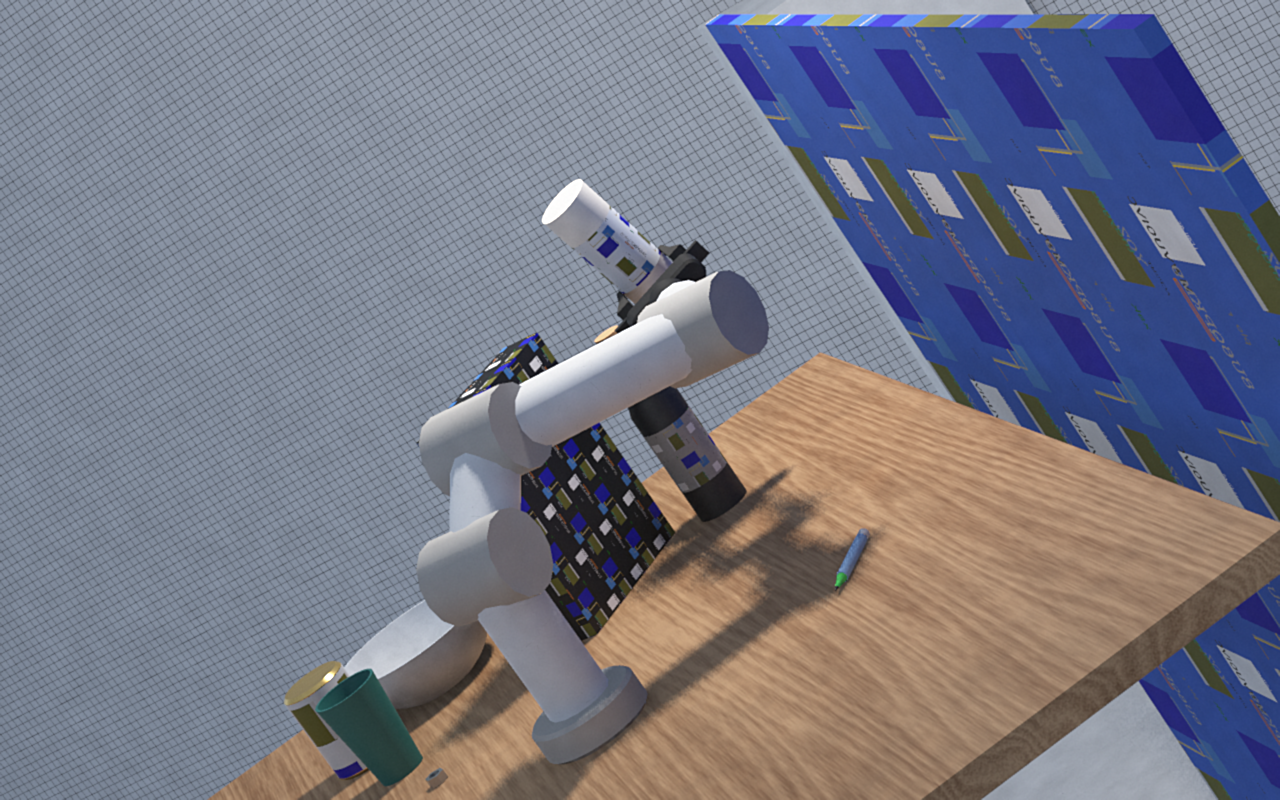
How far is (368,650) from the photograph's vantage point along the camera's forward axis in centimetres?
360.1

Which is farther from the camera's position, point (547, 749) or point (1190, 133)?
point (547, 749)

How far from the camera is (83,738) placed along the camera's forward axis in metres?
6.84

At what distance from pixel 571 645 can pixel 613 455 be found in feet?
1.53

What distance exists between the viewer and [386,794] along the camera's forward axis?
3307 mm

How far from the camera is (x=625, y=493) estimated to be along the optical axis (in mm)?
3465

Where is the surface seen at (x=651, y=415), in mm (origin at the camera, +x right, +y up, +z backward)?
(12, -17, -3431)

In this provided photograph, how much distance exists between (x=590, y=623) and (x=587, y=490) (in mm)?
154

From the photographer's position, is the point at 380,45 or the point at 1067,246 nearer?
the point at 1067,246

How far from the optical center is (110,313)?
630.1cm

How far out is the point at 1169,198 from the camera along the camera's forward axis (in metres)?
2.61

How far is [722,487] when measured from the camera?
3.46 meters

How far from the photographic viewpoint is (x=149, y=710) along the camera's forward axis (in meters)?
6.74

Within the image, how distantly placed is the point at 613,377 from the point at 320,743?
599mm

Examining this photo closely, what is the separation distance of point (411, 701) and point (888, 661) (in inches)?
33.39

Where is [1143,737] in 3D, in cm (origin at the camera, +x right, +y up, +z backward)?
(71.6, -48.0, -455.7)

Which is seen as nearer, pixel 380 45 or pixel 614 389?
pixel 614 389

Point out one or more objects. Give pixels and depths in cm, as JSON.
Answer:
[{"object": "nut", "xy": [436, 778], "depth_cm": 322.5}, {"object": "bottle", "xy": [605, 240], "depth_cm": 334.1}]
